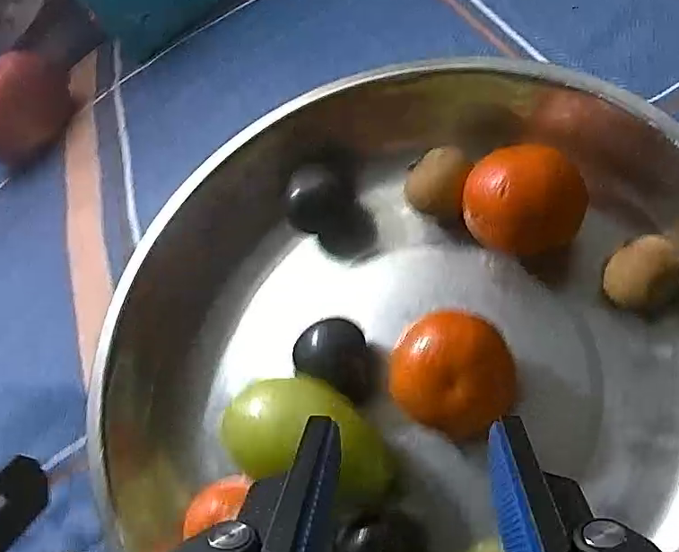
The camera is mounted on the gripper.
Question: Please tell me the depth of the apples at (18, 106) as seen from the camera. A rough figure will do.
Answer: 30 centimeters, roughly.

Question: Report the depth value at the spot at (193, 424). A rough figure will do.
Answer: Estimated at 20 centimeters.

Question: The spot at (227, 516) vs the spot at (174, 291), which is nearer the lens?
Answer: Should be the spot at (227, 516).

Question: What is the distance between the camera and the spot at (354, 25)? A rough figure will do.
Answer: Somewhere near 27 centimeters.

